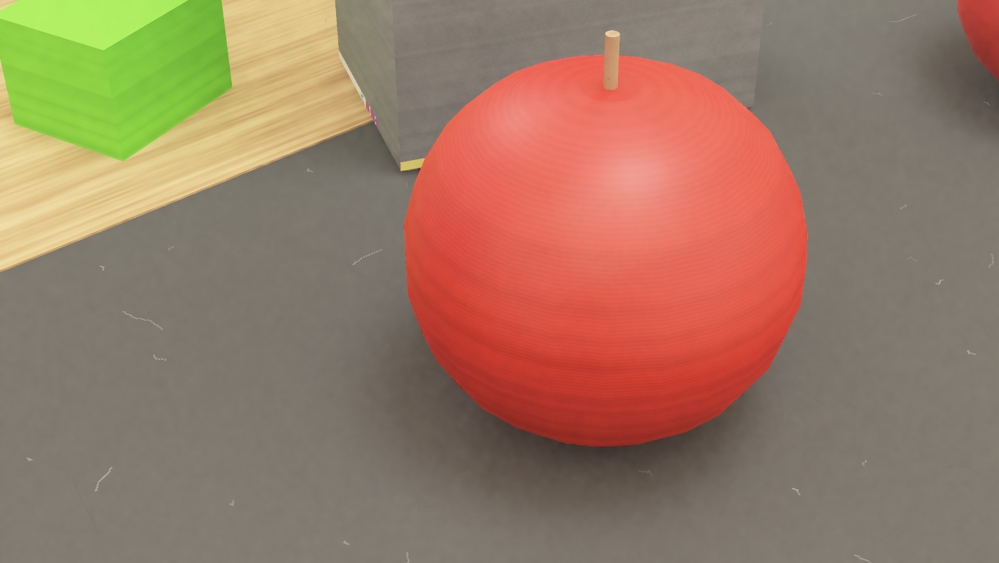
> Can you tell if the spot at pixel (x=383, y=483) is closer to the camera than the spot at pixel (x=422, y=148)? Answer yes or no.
yes
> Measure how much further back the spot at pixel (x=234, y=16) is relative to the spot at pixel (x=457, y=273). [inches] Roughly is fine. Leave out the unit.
7
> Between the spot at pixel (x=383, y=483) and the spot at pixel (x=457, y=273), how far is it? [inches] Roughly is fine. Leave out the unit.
2
